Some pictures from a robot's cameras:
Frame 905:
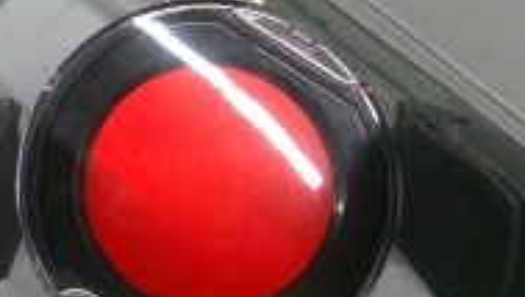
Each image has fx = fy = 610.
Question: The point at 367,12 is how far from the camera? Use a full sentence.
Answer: The point at 367,12 is at a depth of 15.8 centimeters.

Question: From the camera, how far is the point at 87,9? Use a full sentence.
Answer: In camera coordinates, the point at 87,9 has a depth of 14.8 centimeters.

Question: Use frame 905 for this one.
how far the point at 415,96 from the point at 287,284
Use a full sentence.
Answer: Between the point at 415,96 and the point at 287,284, the distance is 8.3 centimeters.

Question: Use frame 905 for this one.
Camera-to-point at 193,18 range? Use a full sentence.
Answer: Measured from the camera, the point at 193,18 is 8.5 centimeters away.

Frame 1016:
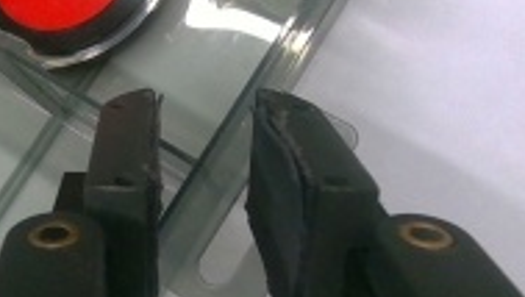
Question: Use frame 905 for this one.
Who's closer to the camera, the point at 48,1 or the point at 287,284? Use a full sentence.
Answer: Between the point at 48,1 and the point at 287,284, the one more in the foreground is the point at 287,284.

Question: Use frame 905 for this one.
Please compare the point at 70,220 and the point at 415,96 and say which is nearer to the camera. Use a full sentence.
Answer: Of the point at 70,220 and the point at 415,96, the one in front from the camera's view is the point at 70,220.

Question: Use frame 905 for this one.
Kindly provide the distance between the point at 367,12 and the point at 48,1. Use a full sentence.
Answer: The point at 367,12 and the point at 48,1 sit about 8.1 centimeters from each other.

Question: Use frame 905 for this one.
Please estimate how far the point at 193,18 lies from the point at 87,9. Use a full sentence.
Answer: The Euclidean distance from the point at 193,18 to the point at 87,9 measures 7.4 centimeters.

